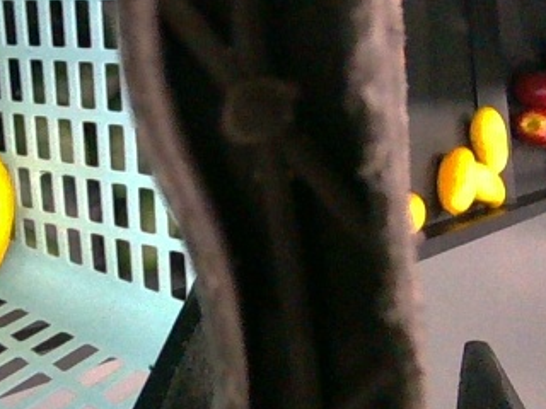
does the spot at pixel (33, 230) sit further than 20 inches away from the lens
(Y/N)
N
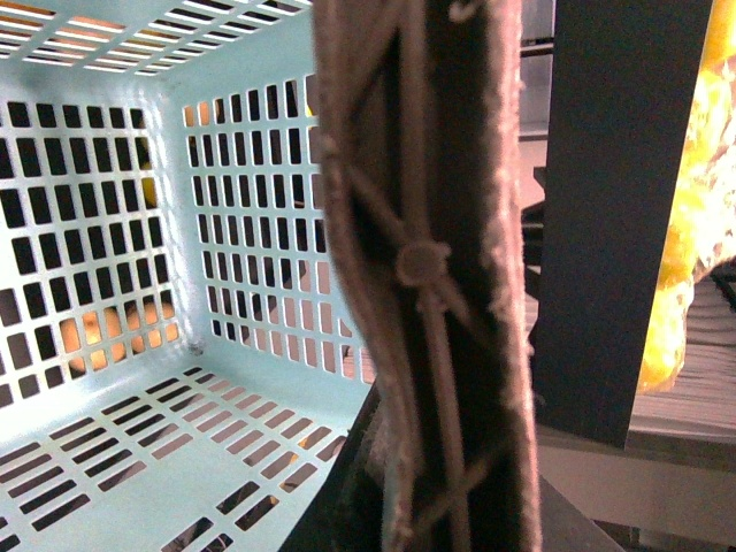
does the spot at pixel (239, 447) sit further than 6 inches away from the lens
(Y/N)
Y
